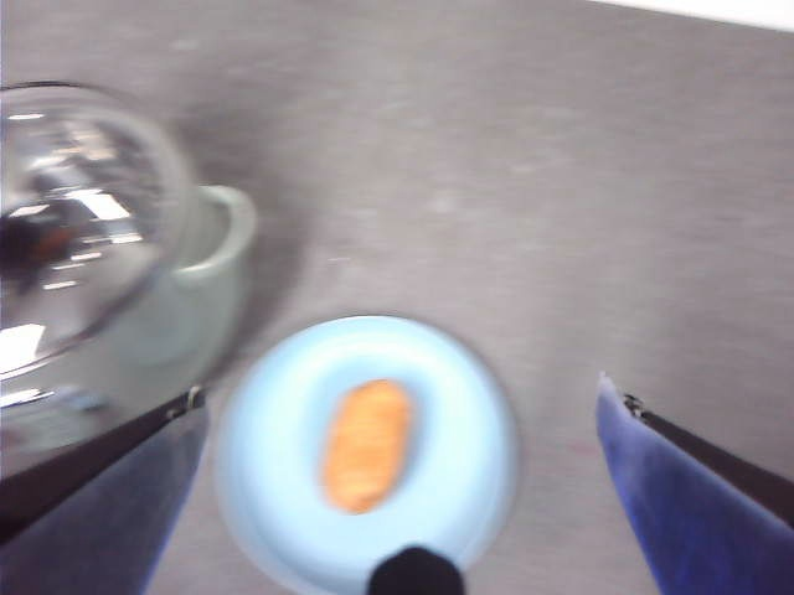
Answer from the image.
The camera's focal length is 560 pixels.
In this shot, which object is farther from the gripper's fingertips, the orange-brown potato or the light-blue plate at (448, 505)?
the light-blue plate
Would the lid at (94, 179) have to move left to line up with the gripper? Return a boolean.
false
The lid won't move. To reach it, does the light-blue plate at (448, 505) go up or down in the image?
up
